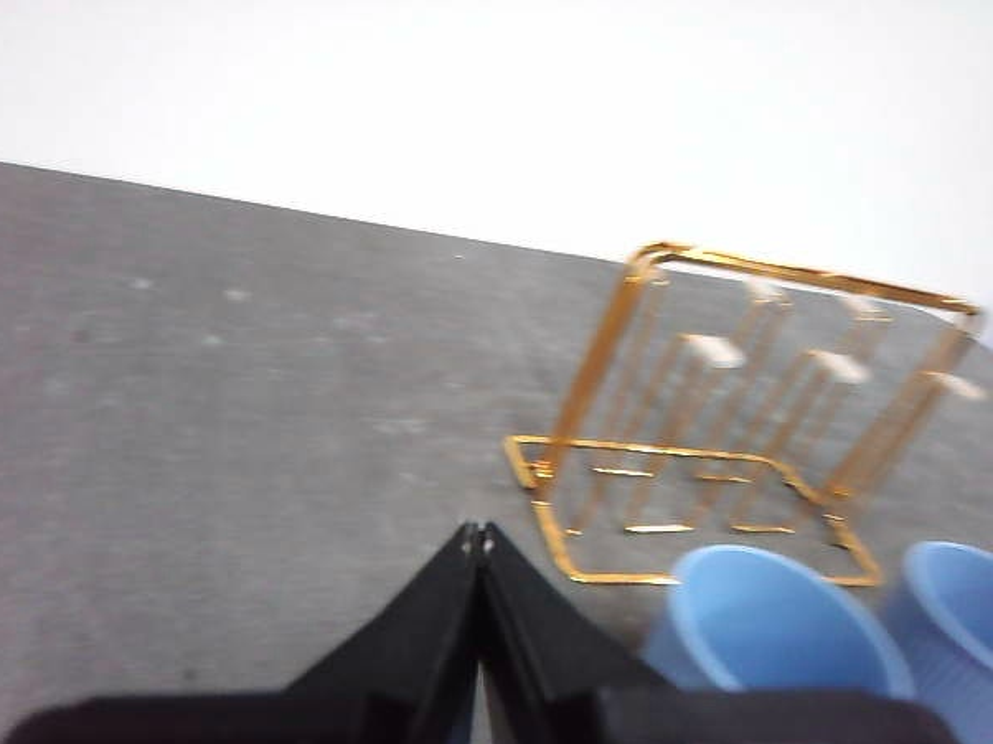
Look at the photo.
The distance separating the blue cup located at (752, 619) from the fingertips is 21 cm.
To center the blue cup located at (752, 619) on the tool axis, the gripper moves 11 cm right and 12 cm down.
